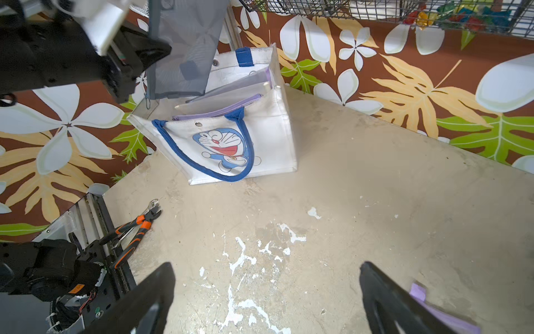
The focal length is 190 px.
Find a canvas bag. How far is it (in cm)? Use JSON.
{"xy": [264, 152], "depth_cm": 45.0}
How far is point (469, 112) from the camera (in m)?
0.393
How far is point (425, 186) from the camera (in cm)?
40.2
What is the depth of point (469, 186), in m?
0.382
